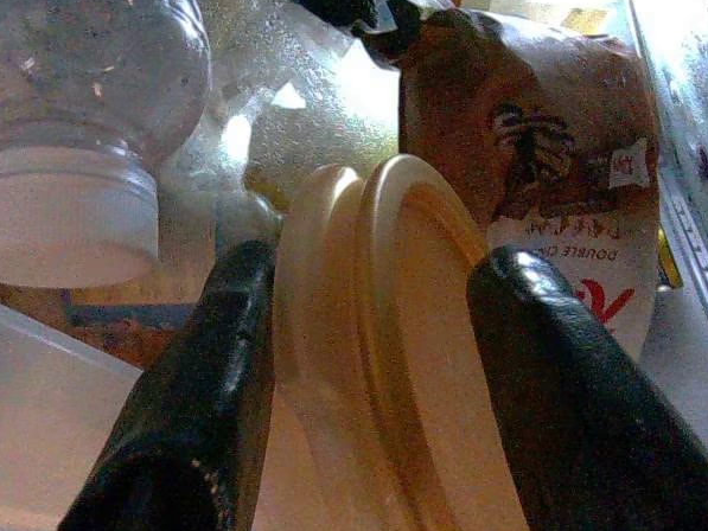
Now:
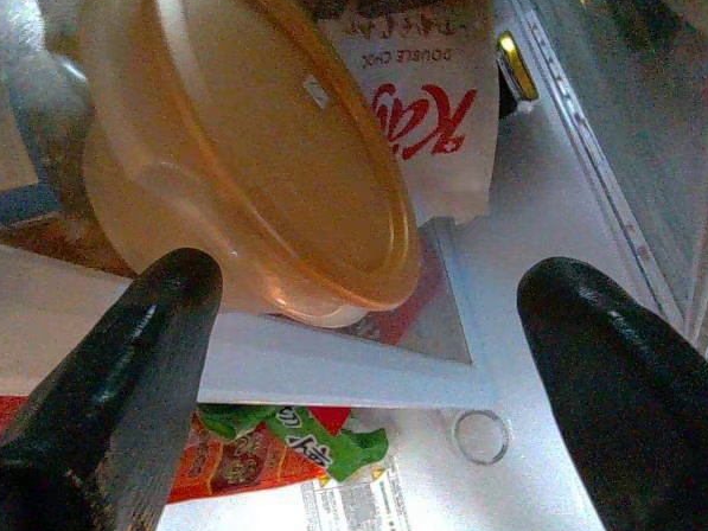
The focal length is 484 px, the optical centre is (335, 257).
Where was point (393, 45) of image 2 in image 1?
[561, 241]
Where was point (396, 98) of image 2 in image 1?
hidden
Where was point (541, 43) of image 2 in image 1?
[688, 230]
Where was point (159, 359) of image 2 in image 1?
on the gripper
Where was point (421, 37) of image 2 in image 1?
[590, 237]
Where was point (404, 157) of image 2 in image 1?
hidden
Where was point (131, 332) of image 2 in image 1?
on the gripper
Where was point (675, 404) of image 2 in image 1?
on the gripper
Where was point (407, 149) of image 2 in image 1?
hidden
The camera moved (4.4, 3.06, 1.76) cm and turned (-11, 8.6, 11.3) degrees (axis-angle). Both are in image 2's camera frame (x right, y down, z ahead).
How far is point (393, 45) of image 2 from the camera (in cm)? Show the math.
Same point in image 1: (561, 241)
Lens distortion: small
With the camera's turn undone = (561, 241) rotated by (11, -8.6, -11.3) degrees = (468, 114)
Shift in x = 468 - 393 = 75 px
Pixels from centre = 468 - 335 = 133 px
Depth = (focal length × move right - pixels from centre × move ahead) / shift = (484 × 4.4 - 133 × 1.76) / 75 = (2129.6 - 234.08) / 75 = 1895.52 / 75 = 25.3 cm
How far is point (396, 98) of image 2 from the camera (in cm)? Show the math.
Same point in image 1: hidden, so can't triangulate
Depth by eye ≈ 26.3 cm
